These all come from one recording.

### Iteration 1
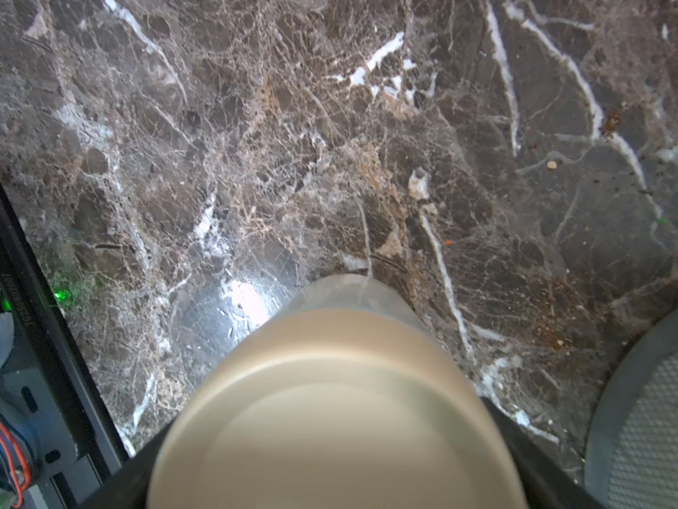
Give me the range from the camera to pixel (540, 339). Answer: It's roughly 6.4 inches from the lens.

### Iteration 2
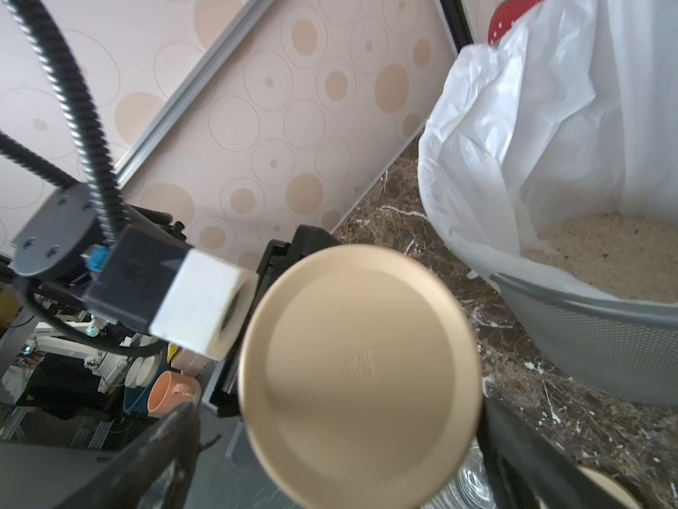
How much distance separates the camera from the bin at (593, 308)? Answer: About 4.9 inches.
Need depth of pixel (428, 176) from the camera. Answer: Around 8.9 inches.
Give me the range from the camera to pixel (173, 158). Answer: About 22.9 inches.
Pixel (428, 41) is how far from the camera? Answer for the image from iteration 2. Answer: I'd say 28.4 inches.
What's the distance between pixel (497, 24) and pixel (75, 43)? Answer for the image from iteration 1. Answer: Just about 9.9 inches.
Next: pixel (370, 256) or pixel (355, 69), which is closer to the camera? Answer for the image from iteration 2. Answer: The nearer one is pixel (370, 256).
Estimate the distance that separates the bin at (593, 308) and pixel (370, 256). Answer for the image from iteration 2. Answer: That's roughly 4.1 inches.
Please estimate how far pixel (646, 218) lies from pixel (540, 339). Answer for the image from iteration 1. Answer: Just about 3.3 inches.
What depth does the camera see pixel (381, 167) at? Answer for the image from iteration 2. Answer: Roughly 32.2 inches from the viewpoint.
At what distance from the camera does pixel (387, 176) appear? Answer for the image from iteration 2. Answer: I'd estimate 28.5 inches.
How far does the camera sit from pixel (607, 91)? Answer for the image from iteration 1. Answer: The camera is 6.2 inches from pixel (607, 91).
